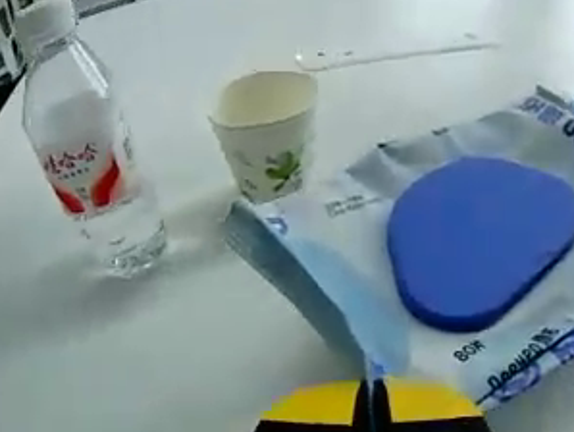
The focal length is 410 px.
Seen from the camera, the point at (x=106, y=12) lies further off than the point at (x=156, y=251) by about 54.7 cm.
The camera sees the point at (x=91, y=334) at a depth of 23.3 cm.
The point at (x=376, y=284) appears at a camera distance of 14.9 cm.
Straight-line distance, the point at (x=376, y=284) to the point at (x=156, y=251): 16.8 cm.
